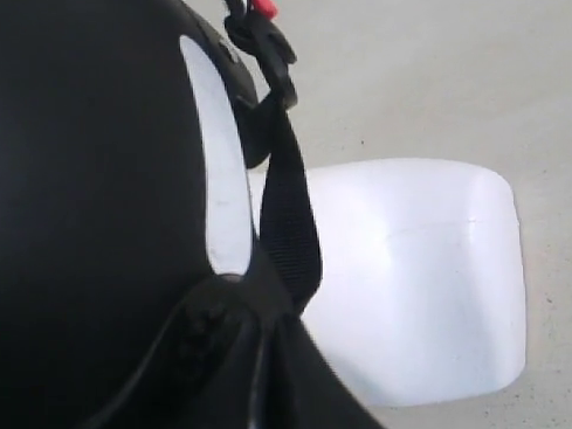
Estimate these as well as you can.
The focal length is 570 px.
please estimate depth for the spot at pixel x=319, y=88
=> 47.0 centimetres
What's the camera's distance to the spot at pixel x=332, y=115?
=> 45.7 centimetres
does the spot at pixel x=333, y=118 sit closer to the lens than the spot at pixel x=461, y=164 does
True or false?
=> false
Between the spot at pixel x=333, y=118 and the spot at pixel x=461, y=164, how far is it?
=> 15.3 centimetres
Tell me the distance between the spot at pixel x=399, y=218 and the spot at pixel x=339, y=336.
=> 6.8 centimetres
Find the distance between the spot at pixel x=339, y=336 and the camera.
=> 29.4 centimetres
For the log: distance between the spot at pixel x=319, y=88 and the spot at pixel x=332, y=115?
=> 2.9 centimetres
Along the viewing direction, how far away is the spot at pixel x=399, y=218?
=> 30.3 centimetres
